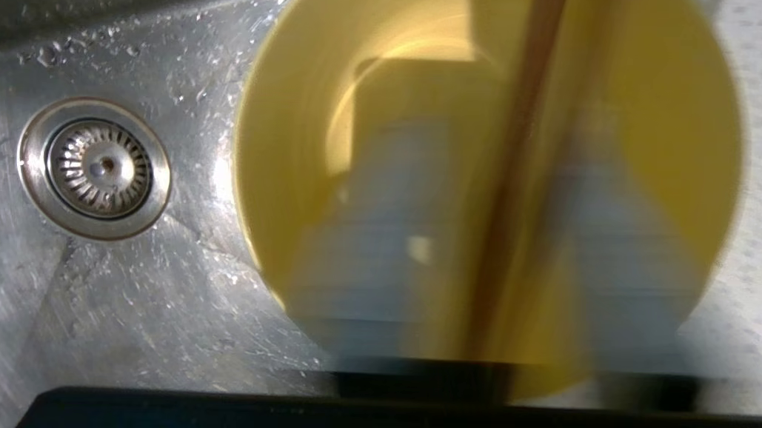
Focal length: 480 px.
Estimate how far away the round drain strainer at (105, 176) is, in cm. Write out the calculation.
Physical size ≈ 12.0 cm
Edges: (29, 125), (160, 212)
Size in the image = √((160 − 29)² + (212 − 125)²) = 157 px
Depth = focal length × physical size ÷ size in the image = 480 × 12.0 ÷ 157 = 36.7 cm
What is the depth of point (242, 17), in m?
0.366
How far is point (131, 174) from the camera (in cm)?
39.4
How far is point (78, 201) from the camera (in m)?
0.396
